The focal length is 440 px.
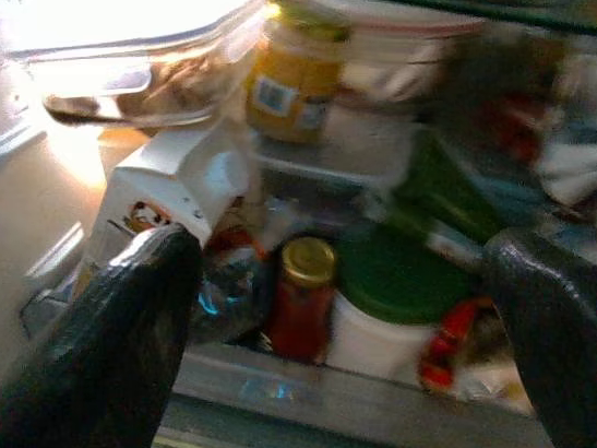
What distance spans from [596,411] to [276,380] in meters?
0.314

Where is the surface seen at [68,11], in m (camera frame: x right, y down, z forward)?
(-0.136, -0.125, 0.263)

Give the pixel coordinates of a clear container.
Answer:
(147, 63)

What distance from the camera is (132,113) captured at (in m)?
0.276

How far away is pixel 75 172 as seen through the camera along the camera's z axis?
13.94 inches

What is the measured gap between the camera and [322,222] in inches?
12.27

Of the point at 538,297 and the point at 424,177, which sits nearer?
the point at 538,297

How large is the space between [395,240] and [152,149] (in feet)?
0.571

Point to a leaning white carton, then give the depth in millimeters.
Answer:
(169, 207), 265 millimeters

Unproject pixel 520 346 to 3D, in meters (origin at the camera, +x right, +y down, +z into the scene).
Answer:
(0.043, 0.024, 0.084)

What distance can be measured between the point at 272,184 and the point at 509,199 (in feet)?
0.563

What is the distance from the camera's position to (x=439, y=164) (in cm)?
30.9

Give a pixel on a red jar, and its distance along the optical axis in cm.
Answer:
(303,299), 30.3 cm

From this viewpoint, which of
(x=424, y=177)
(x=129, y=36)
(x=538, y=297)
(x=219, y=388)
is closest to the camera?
(x=538, y=297)

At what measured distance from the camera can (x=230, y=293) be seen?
0.313 meters

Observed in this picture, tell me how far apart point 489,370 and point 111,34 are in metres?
0.305

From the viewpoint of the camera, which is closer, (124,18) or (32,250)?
(124,18)

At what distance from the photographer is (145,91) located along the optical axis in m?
0.261

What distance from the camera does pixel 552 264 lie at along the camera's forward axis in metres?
0.074

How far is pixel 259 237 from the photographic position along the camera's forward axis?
1.017ft

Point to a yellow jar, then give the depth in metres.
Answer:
[295,70], 0.296 metres

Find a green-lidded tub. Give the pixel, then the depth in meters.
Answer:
(387, 311), 0.296 meters
